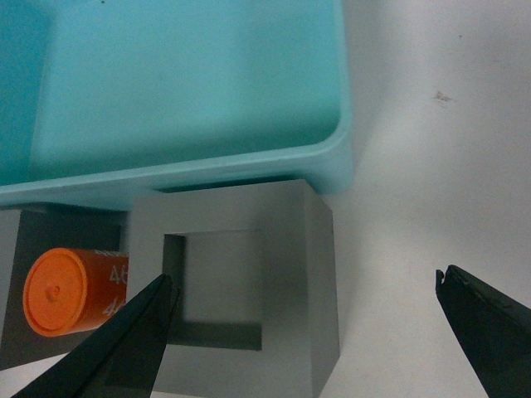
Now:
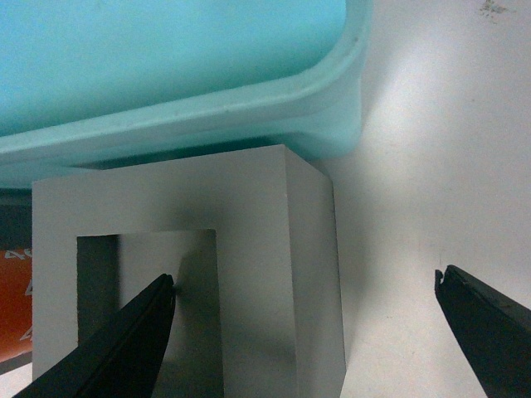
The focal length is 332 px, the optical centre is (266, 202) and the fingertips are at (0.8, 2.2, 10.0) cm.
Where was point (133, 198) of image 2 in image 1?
[206, 210]
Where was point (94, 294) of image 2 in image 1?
[170, 273]
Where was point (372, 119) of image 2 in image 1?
[360, 168]
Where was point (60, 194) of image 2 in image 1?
[155, 205]
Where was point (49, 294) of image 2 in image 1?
[141, 271]
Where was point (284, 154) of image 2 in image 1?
[305, 185]
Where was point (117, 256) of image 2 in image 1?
[184, 251]
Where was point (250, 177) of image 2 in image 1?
[284, 199]
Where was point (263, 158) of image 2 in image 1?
[292, 187]
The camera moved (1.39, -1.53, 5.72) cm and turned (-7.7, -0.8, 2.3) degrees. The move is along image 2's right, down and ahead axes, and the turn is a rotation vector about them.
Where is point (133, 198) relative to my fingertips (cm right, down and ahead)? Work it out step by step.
In image 1: (206, 210)
Lens distortion: small
Without the rotation = (206, 210) rotated by (7.7, 0.8, -2.3) degrees = (210, 168)
Shift in x = 210 − 133 = 77 px
Pixels from centre = 210 − 266 = -56 px
Depth = (focal length × move right − pixels from centre × move ahead) / shift = (332 × 1.39 − (-56) × 5.72) / 77 = (461.48 − (-320.32)) / 77 = 781.8 / 77 = 10.2 cm
Right of the camera = (x − centre x) × depth / focal length = (133 − 266) × 10.2 / 332 = -4.1 cm
Down from the camera = (y − centre y) × depth / focal length = (198 − 202) × 10.2 / 332 = -0.1 cm
From the fingertips = (right, down, depth) − fingertips = (-4.1, -0.1, 10.2) − (0.8, 2.2, 10.0) = (-4.9, -2.3, 0.2) cm
Between the fingers? no
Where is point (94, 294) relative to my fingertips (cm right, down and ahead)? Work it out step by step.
In image 1: (170, 273)
Lens distortion: small
Without the rotation = (170, 273) rotated by (7.7, 0.8, -2.3) degrees = (179, 231)
Shift in x = 179 − 94 = 85 px
Pixels from centre = 179 − 266 = -87 px
Depth = (focal length × move right − pixels from centre × move ahead) / shift = (332 × 1.39 − (-87) × 5.72) / 85 = (461.48 − (-497.64)) / 85 = 959.12 / 85 = 11.3 cm
Right of the camera = (x − centre x) × depth / focal length = (94 − 266) × 11.3 / 332 = -5.9 cm
Down from the camera = (y − centre y) × depth / focal length = (294 − 202) × 11.3 / 332 = 3.1 cm
From the fingertips = (right, down, depth) − fingertips = (-5.9, 3.1, 11.3) − (0.8, 2.2, 10.0) = (-6.7, 0.9, 1.3) cm
Between the fingers? no
